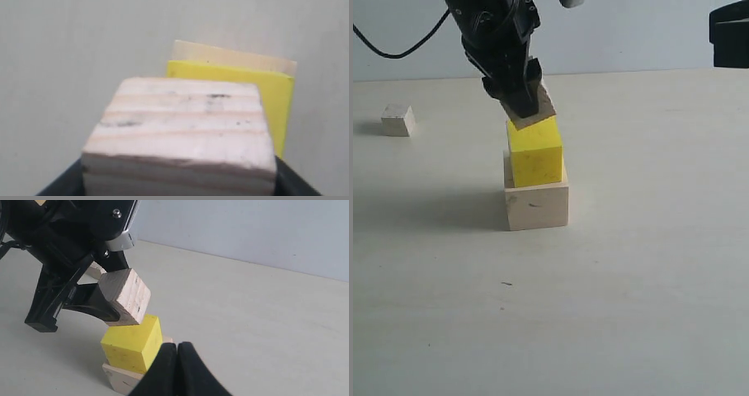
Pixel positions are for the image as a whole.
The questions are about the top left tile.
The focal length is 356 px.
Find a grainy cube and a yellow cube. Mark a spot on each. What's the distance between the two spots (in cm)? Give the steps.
Grainy cube: pixel (181, 174), depth ≈ 8.3 cm
Yellow cube: pixel (272, 97), depth ≈ 16.5 cm
Gap in the image plane ≈ 4.5 cm
Depth gap = 16.5 - 8.3 = 8.2 cm
Total distance = √(gap in the image plane² + depth gap²) = √(4.5² + 8.2²) = 9.4 cm
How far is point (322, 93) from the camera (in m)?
0.290
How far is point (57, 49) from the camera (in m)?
0.333
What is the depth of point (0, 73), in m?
0.347
